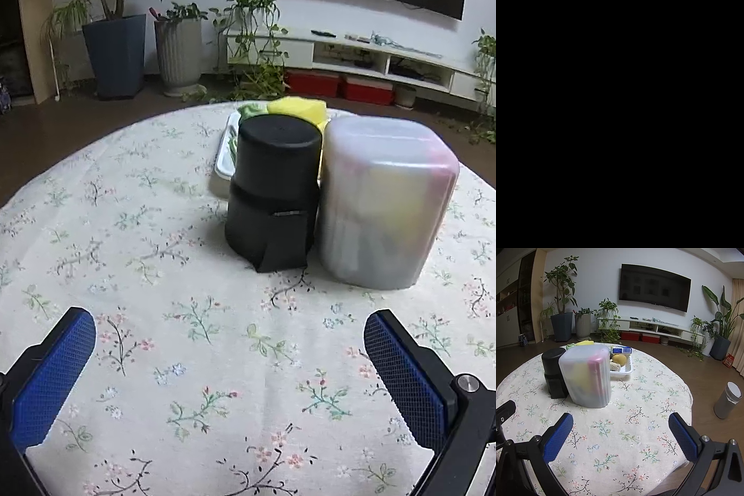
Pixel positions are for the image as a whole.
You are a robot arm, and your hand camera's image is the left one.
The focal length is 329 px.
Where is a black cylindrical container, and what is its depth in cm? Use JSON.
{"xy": [275, 189], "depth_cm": 25.2}
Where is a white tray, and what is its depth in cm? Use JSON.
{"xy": [223, 155], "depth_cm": 37.8}
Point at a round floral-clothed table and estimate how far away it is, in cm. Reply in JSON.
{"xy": [209, 357], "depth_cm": 22.0}
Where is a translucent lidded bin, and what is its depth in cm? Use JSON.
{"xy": [384, 203], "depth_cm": 21.9}
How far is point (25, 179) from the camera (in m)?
1.277
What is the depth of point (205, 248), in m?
0.306
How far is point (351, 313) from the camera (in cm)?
24.9
